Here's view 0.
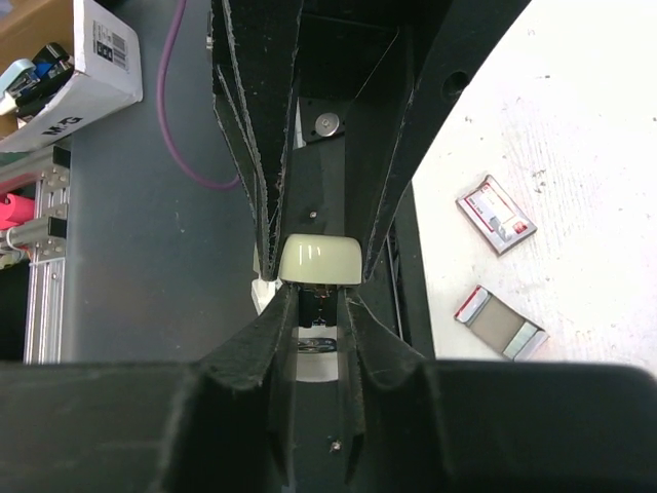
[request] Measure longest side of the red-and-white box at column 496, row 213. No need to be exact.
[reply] Around 6 centimetres long.
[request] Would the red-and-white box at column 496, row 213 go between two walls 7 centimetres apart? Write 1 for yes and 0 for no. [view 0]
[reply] 1
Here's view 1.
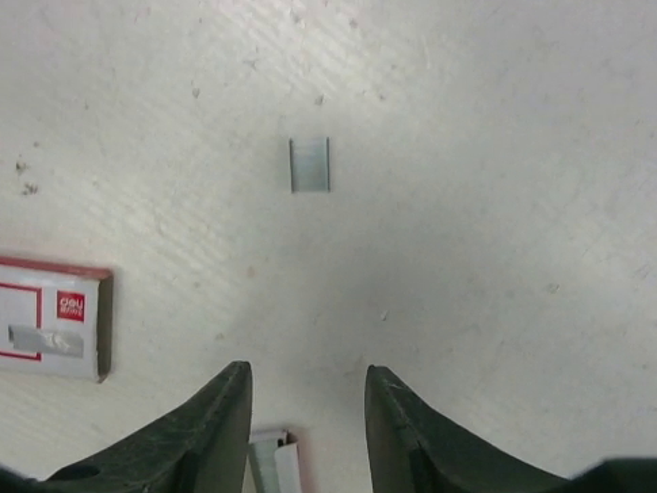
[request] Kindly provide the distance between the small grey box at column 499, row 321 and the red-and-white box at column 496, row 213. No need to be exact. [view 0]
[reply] About 10 centimetres apart.
